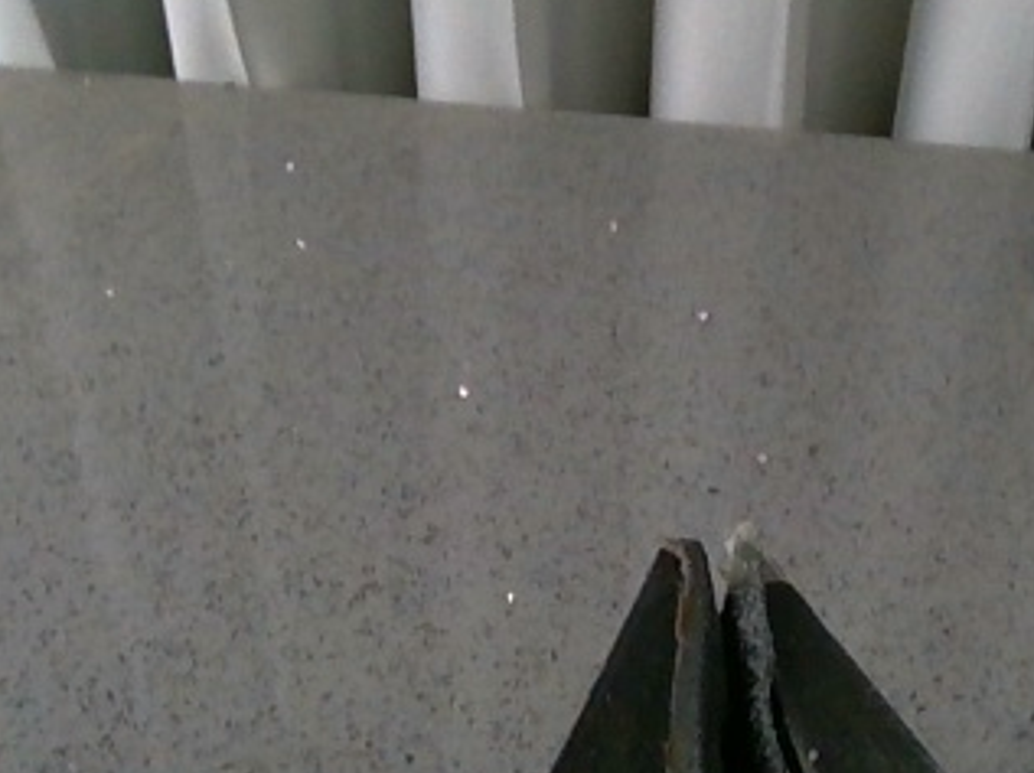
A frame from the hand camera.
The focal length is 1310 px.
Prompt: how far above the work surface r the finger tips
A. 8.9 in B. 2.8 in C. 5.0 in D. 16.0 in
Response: A. 8.9 in

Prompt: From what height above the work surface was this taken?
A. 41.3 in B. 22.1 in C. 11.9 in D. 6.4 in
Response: C. 11.9 in

